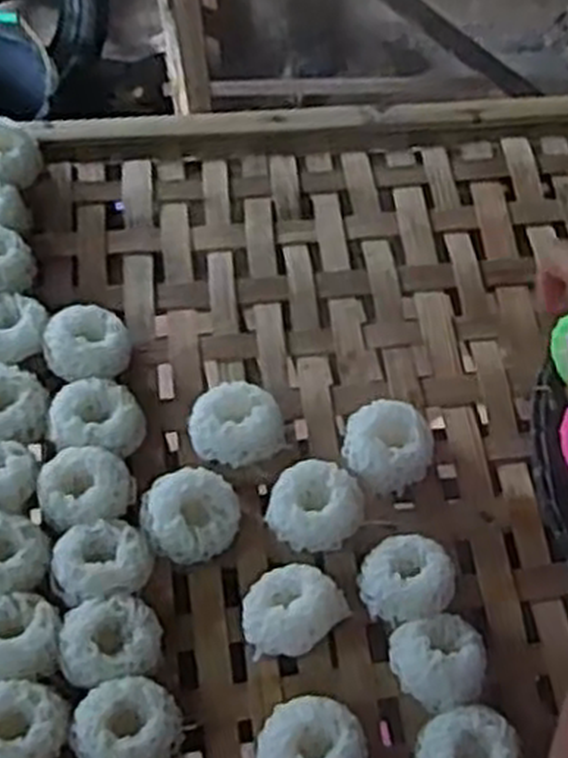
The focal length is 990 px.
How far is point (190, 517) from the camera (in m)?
0.54
